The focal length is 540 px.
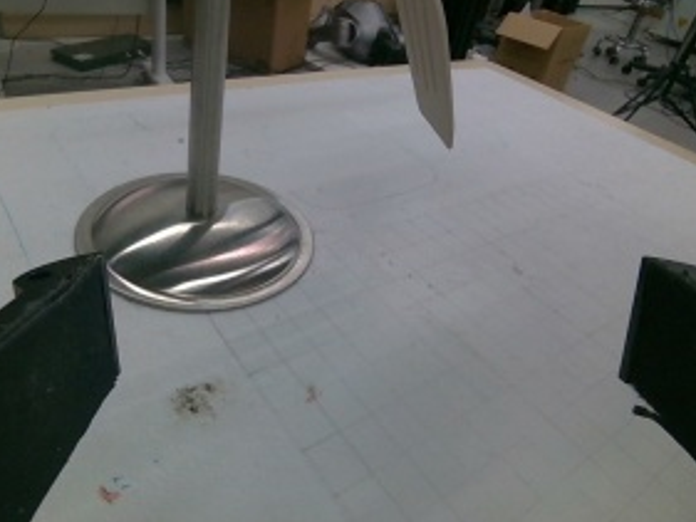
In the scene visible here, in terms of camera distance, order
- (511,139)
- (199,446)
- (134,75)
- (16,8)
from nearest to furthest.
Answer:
1. (199,446)
2. (511,139)
3. (16,8)
4. (134,75)

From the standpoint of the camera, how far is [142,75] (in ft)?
6.85

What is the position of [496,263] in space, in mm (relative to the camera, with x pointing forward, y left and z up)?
(385, -103, -2)

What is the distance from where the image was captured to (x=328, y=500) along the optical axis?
221 mm

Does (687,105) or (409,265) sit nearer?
(409,265)

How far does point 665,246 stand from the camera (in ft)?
1.49

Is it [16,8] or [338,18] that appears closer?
[16,8]

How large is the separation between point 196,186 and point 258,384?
13.0 cm

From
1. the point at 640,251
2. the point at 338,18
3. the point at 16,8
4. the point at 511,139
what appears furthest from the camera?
the point at 338,18

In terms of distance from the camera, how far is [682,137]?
2.73 m

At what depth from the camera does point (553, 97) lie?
73.3 centimetres

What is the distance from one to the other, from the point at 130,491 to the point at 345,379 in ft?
0.36

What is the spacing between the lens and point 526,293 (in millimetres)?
363

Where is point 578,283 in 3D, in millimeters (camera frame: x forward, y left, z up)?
(385, -160, -15)

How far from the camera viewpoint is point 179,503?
20.8 cm

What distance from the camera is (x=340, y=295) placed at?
1.064 feet

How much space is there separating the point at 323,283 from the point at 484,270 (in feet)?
0.38

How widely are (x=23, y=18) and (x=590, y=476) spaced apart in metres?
2.42

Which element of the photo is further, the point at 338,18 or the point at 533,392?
the point at 338,18

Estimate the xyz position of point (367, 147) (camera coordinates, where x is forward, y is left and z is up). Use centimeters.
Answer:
(49.8, -1.7, 10.6)

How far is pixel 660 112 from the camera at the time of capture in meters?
2.98

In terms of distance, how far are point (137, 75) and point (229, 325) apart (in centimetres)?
210.7

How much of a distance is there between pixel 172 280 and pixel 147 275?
14 millimetres
